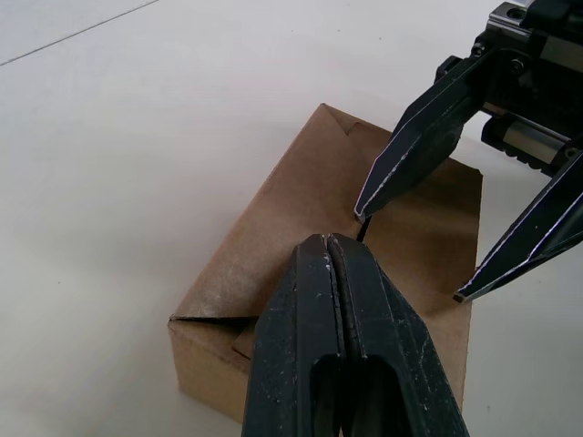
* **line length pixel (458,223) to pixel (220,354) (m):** 0.088
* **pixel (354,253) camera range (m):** 0.077
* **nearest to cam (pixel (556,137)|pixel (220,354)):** pixel (220,354)
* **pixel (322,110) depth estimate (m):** 0.144
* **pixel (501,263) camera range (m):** 0.097
